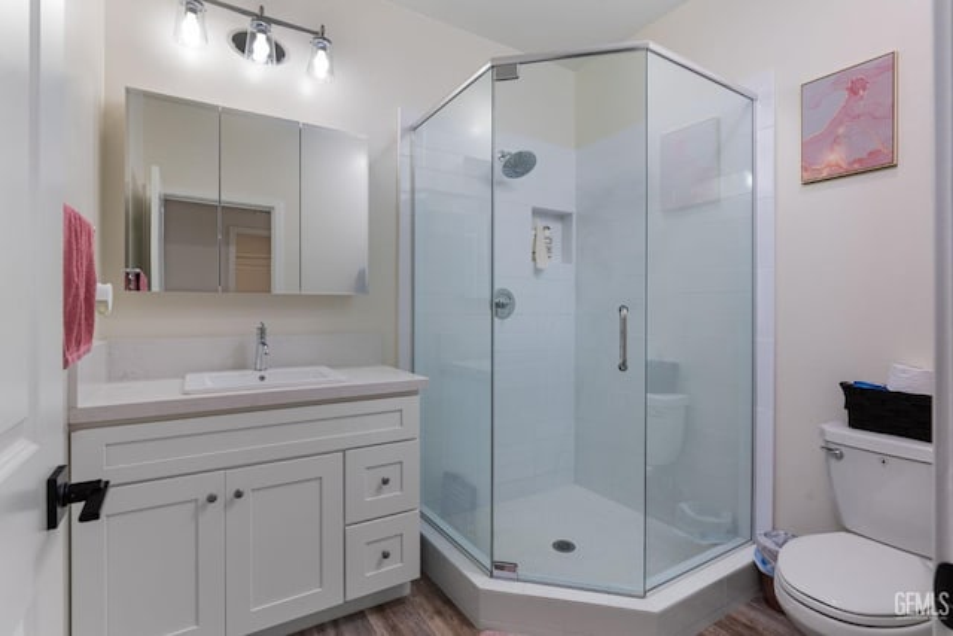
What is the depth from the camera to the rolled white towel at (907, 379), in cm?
150.7
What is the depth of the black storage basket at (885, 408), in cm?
153.3
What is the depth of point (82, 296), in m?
0.99
